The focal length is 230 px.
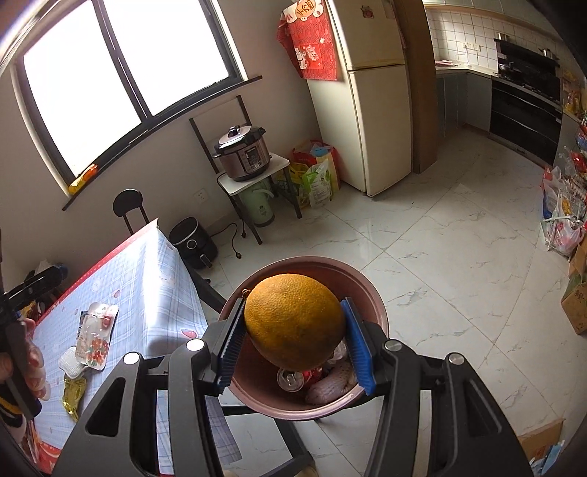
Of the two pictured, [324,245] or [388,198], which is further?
[388,198]

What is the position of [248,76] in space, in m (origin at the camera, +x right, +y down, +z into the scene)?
(-0.286, -1.094, 1.153)

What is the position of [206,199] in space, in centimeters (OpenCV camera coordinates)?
(-61.2, -32.2, 151.9)

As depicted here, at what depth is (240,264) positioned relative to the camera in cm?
141.0

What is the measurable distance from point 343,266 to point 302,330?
0.888 feet

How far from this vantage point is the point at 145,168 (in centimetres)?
114.9

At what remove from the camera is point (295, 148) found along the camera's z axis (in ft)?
5.377

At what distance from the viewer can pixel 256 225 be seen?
1.559 meters

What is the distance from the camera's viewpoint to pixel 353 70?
33.80 inches

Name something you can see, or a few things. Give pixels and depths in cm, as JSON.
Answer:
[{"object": "brown bin", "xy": [377, 308], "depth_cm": 28.9}, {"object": "orange", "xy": [293, 323], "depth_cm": 9.0}, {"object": "can", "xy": [288, 380], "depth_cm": 32.3}]

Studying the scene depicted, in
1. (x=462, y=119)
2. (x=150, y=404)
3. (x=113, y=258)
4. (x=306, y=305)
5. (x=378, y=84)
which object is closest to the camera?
(x=150, y=404)

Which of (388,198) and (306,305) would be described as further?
(388,198)

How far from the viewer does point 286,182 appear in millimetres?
1496

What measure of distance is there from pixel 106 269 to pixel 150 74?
1.282 meters

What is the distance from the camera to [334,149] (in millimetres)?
1469

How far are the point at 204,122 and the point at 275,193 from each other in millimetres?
746

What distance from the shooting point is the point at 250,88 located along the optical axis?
3.969ft

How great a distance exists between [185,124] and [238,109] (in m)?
0.361
